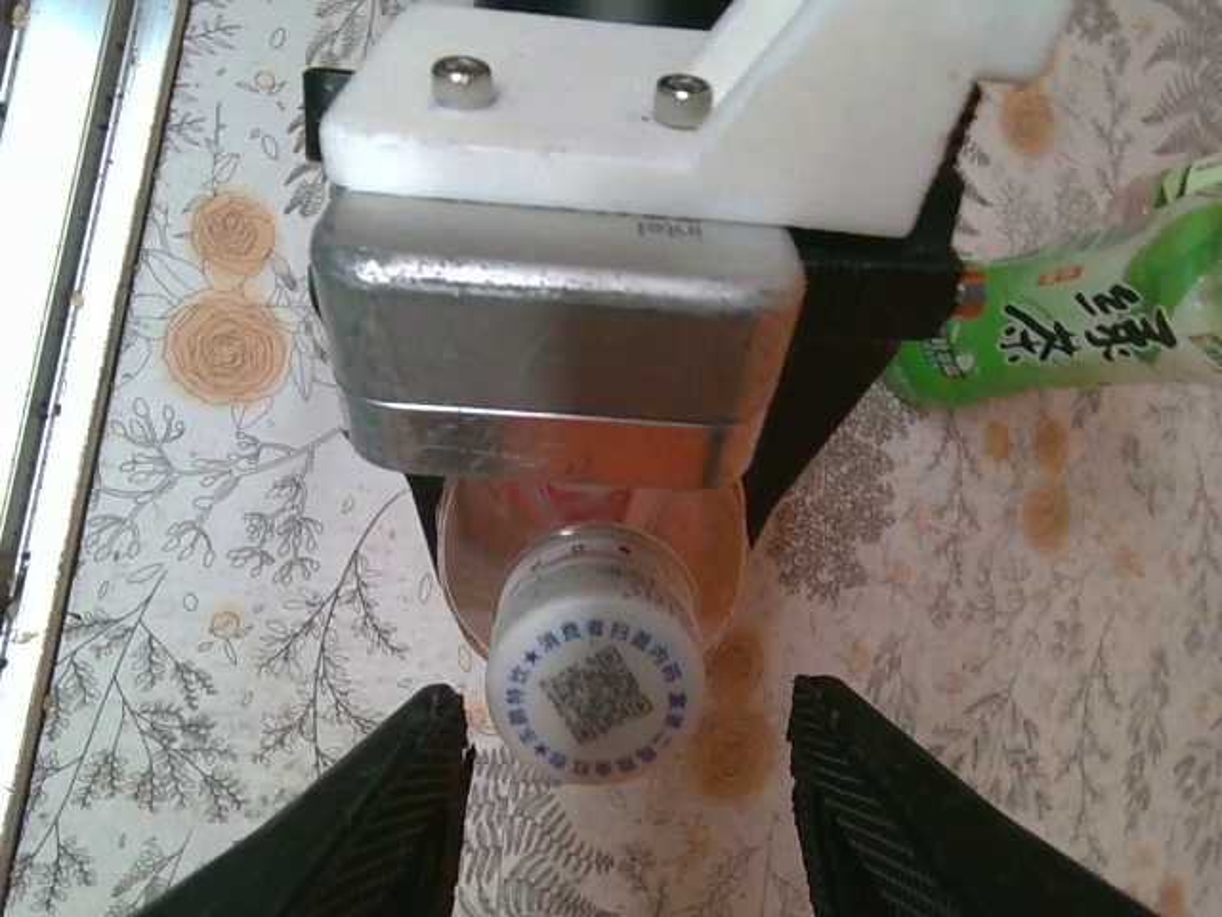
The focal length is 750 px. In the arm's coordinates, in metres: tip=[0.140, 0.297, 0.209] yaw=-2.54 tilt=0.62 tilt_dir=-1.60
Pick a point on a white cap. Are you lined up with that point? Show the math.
White cap: pixel (594, 677)
Where the gripper would land if lowered straight down: (629, 714)
Error right in the image ~ -0.005 m
Error up in the image ~ 0.006 m
Image right, in the arm's axes = (cos(yaw), sin(yaw)) = (cos(-2.54), sin(-2.54)) = (-0.824, -0.566)
Image up, in the arm's axes = (-sin(yaw), cos(yaw)) = (0.566, -0.824)
Move = error right * image right + error up * image up = -0.005 * (-0.824, -0.566) + 0.006 * (0.566, -0.824) = (0.008, -0.002) m
Target = tip + move = (0.140, 0.297) + (0.008, -0.002) = (0.148, 0.295) m
Length of the move = sqrt(0.008**2 + (-0.002)**2) = 0.008 m
Lined up (within 0.02 m)? 0.008 < 0.02, so yes
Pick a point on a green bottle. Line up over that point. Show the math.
Green bottle: pixel (1089, 325)
Where the gripper would land if lowered straight down: (629, 714)
Error right in the image ~ 0.214 m
Error up in the image ~ 0.082 m
Image right, in the arm's axes = (cos(yaw), sin(yaw)) = (cos(-2.54), sin(-2.54)) = (-0.824, -0.566)
Image up, in the arm's axes = (-sin(yaw), cos(yaw)) = (0.566, -0.824)
Move = error right * image right + error up * image up = 0.214 * (-0.824, -0.566) + 0.082 * (0.566, -0.824) = (-0.130, -0.189) m
Target = tip + move = (0.140, 0.297) + (-0.130, -0.189) = (0.010, 0.108) m
Length of the move = sqrt((-0.130)**2 + (-0.189)**2) = 0.229 m
Lined up before the move (within 0.02 m)? 0.229 >= 0.02, so no
